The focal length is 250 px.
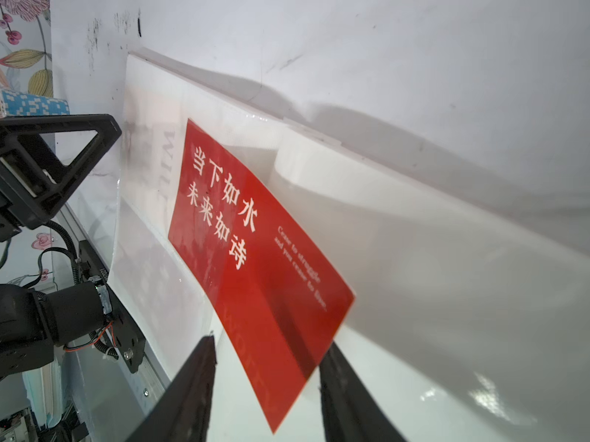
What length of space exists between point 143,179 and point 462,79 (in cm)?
20.8

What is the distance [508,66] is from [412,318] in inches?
3.42

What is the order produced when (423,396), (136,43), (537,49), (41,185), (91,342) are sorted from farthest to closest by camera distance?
(91,342)
(136,43)
(41,185)
(423,396)
(537,49)

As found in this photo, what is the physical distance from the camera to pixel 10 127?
12.4 cm

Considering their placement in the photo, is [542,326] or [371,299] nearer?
[542,326]

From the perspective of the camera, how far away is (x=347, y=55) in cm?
10.7

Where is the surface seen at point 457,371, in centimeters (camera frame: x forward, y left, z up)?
(10.4, -6.0, -5.3)

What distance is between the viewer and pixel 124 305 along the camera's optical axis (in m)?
0.26

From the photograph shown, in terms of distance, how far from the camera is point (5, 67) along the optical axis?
0.33m

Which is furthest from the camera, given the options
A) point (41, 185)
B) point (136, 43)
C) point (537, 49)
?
point (136, 43)

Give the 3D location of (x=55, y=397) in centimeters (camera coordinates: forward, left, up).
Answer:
(51.1, 54.8, -37.8)

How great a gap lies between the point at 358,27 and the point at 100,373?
0.57m

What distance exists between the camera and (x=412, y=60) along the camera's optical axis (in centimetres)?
9.6

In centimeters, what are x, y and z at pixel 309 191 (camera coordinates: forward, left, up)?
(11.6, -0.6, 1.3)

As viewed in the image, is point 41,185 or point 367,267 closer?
point 367,267

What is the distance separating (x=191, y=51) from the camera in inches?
6.10

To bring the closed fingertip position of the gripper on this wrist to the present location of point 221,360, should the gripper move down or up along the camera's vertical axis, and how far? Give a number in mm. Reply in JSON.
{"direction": "down", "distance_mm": 45}

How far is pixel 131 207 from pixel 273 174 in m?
0.17

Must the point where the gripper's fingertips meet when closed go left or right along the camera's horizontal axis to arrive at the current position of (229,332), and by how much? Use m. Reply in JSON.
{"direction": "left", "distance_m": 0.025}

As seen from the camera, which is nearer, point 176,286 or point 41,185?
point 41,185

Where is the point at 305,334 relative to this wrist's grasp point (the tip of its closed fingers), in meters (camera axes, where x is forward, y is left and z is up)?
(0.001, -0.015, 0.007)

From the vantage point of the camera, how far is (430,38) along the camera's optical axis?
92 millimetres

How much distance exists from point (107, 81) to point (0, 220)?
6.73 inches

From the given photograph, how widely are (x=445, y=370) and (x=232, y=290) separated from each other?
95mm

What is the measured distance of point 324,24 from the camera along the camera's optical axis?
10.9cm

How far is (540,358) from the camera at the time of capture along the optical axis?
0.301ft

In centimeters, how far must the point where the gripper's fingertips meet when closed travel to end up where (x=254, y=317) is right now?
2.3
